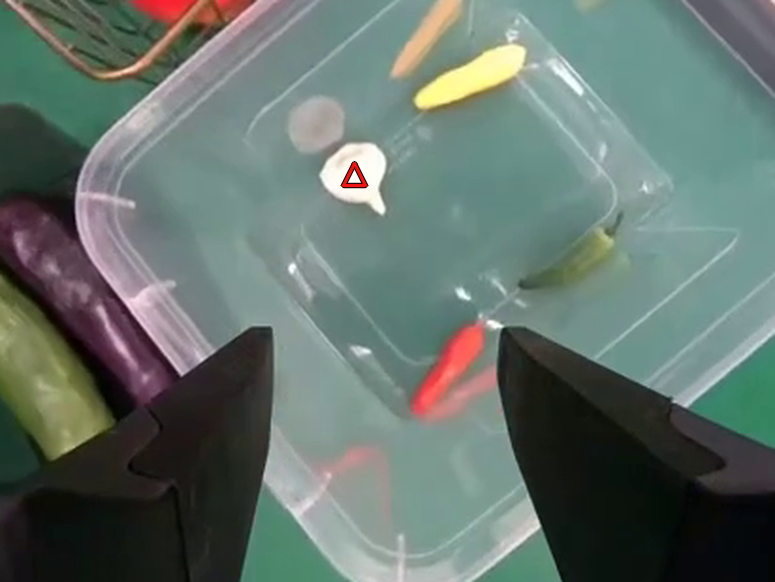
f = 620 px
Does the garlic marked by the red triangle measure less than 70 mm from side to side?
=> yes
